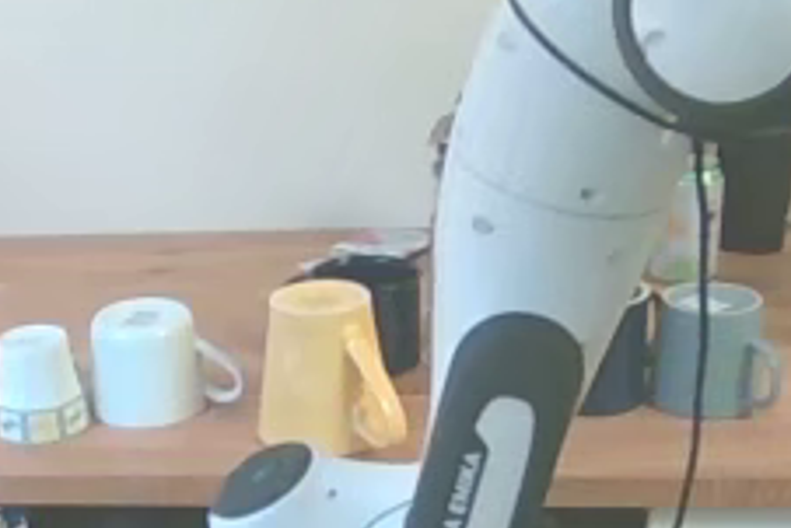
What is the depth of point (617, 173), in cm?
61.6
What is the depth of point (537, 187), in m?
0.62
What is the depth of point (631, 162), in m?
0.61
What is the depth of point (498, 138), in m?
0.63
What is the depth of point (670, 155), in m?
0.62
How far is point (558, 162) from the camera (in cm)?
61.6
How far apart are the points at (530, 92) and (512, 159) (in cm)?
3.1
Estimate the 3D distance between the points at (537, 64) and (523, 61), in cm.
0.7
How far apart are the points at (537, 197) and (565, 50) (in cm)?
6.7
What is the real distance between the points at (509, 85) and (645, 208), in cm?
8.6
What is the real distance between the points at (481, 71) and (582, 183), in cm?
7.1
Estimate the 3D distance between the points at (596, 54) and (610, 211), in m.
0.07
